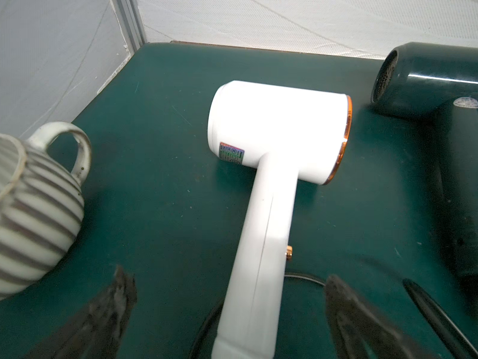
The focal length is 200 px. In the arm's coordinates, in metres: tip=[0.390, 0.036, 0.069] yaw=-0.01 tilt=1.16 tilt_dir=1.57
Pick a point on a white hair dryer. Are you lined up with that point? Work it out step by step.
White hair dryer: at (276, 124)
Where the gripper would land if lowered vertically: (228, 294)
Gap right in the picture ≈ 0.038 m
Gap up in the picture ≈ 0.104 m
Picture right, in the arm's axes = (cos(yaw), sin(yaw)) = (cos(-0.01), sin(-0.01)) = (1.000, -0.010)
Picture up, in the arm's axes = (-sin(yaw), cos(yaw)) = (0.010, 1.000)
Move = gap right * picture right + gap up * picture up = 0.038 * (1.000, -0.010) + 0.104 * (0.010, 1.000) = (0.039, 0.104) m
Target = tip + move = (0.390, 0.036) + (0.039, 0.104) = (0.429, 0.140) m
Length of the move = sqrt(0.039^2 + 0.104^2) = 0.111 m
Lined up (within 0.02 m)? 0.111 >= 0.02, so no
